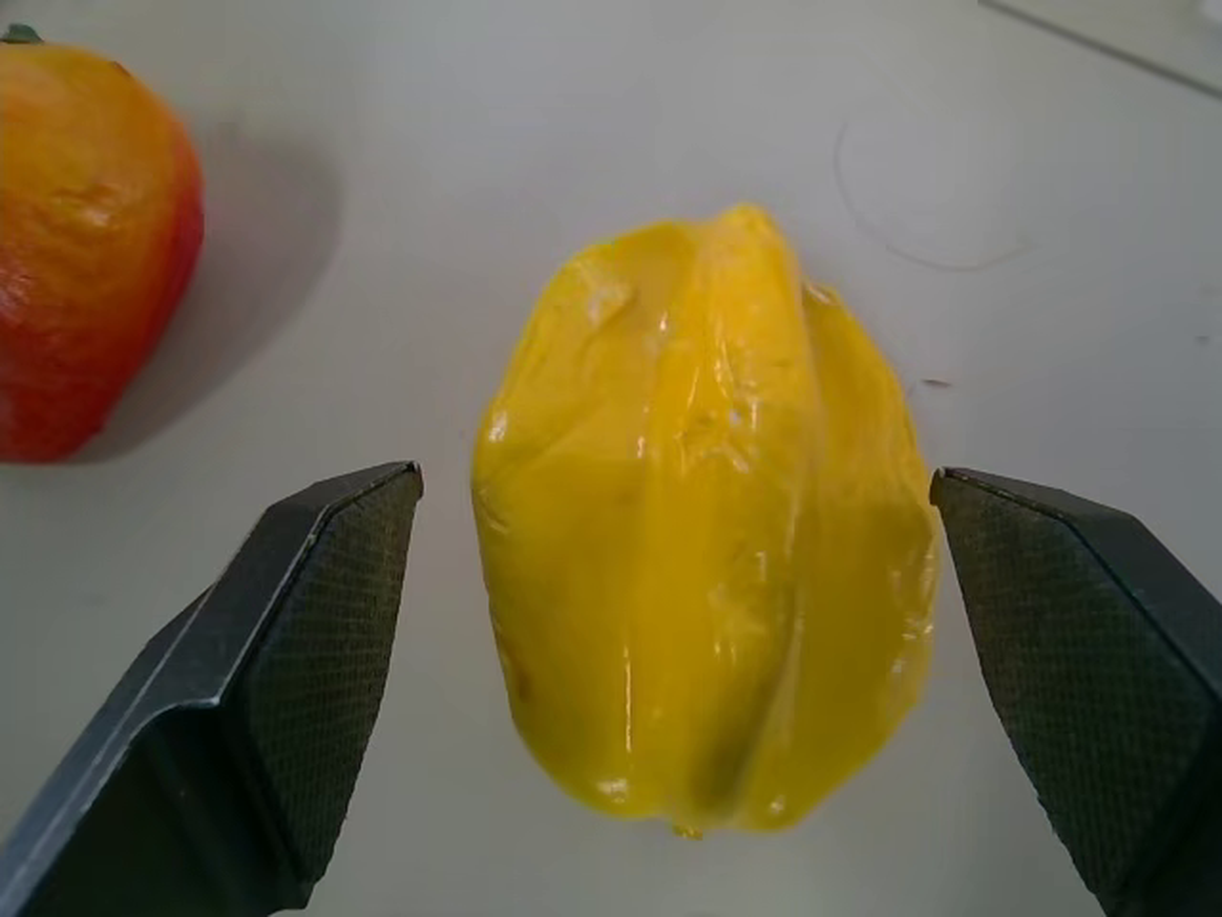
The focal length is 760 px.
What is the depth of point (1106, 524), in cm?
7.2
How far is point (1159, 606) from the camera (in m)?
0.063
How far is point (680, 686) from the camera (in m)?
0.079
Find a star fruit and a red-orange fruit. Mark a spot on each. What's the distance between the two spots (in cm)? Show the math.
Star fruit: at (705, 516), depth: about 8.2 cm
Red-orange fruit: at (75, 249), depth: about 12.1 cm
Offset across the image: about 10.5 cm
Depth offset = 12.1 - 8.2 = 3.9 cm
Total distance = sqrt(offset across the image^2 + depth offset^2) = sqrt(10.5^2 + 3.9^2) = 11.2 cm
